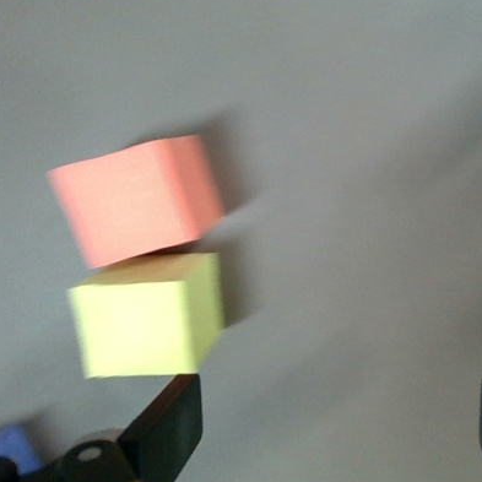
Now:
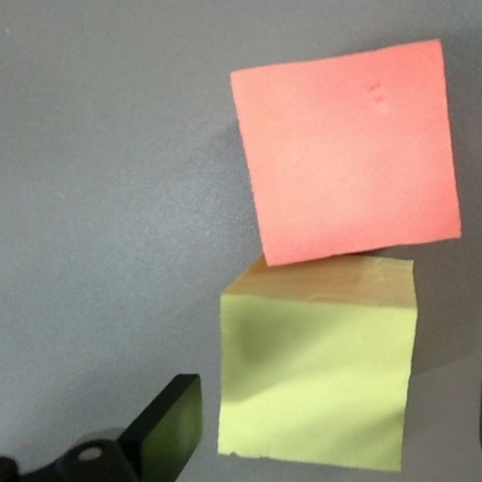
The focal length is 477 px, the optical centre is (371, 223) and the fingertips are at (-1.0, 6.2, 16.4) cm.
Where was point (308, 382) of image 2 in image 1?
[135, 328]
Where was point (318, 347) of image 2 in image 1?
[134, 309]
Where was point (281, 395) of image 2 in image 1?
[121, 338]
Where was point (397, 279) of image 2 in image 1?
[190, 265]
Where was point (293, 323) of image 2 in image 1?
[117, 297]
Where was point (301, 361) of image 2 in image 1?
[128, 317]
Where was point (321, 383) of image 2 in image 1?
[141, 328]
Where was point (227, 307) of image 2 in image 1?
[76, 294]
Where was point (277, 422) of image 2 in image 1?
[122, 354]
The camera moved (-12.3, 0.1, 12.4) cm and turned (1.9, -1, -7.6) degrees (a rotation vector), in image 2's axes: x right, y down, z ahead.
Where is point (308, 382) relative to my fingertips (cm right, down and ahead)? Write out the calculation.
Same point in image 1: (135, 328)
Lens distortion: small
Without the rotation = (135, 328) rotated by (-1.9, 1, 7.6) degrees = (131, 312)
Disparity in x = 131 − 308 = -177 px
Pixels from centre = 131 − 371 = -240 px
Depth = (focal length × move right − pixels from centre × move ahead) ÷ disparity = (477 × (-12.3) − (-240) × 12.4) ÷ (-177) = (-5867.1 − (-2976)) ÷ (-177) = -2891.1 ÷ (-177) = 16.3 cm
Right of the camera = (x − centre x) × depth ÷ focal length = (308 − 371) × 16.3 ÷ 477 = -2.2 cm
Down from the camera = (y − centre y) × depth ÷ focal length = (382 − 223) × 16.3 ÷ 477 = 5.4 cm
Offset = (right, down, depth) − fingertips = (-2.2, 5.4, 16.3) − (-1.0, 6.2, 16.4) = (-1.2, -0.8, -0.1) cm
Would the fingertips close on that exact spot? yes
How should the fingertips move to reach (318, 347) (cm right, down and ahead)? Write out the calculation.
Same point in image 1: (134, 309)
Lens distortion: small
Without the rotation = (134, 309) rotated by (-1.9, 1, 7.6) degrees = (133, 293)
Disparity in x = 133 − 318 = -185 px
Pixels from centre = 133 − 371 = -238 px
Depth = (focal length × move right − pixels from centre × move ahead) ÷ disparity = (477 × (-12.3) − (-238) × 12.4) ÷ (-185) = (-5867.1 − (-2951.2)) ÷ (-185) = -2915.9 ÷ (-185) = 15.8 cm
Right of the camera = (x − centre x) × depth ÷ focal length = (318 − 371) × 15.8 ÷ 477 = -1.8 cm
Down from the camera = (y − centre y) × depth ÷ focal length = (347 − 223) × 15.8 ÷ 477 = 4.1 cm
Offset = (right, down, depth) − fingertips = (-1.8, 4.1, 15.8) − (-1.0, 6.2, 16.4) = (-0.8, -2.1, -0.6) cm
Would the fingertips close on that exact spot? no
